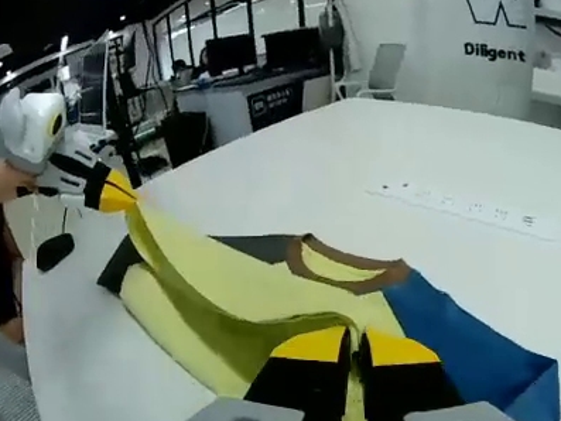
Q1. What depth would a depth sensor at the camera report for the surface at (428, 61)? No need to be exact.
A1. approximately 210 centimeters

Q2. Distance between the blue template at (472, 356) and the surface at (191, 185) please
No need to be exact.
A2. approximately 55 centimeters

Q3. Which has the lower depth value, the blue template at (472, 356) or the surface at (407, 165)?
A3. the blue template at (472, 356)

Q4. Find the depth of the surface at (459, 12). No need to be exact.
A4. approximately 169 centimeters

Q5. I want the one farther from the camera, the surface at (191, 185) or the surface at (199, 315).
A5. the surface at (191, 185)

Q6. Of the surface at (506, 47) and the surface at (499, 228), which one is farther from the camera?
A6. the surface at (506, 47)

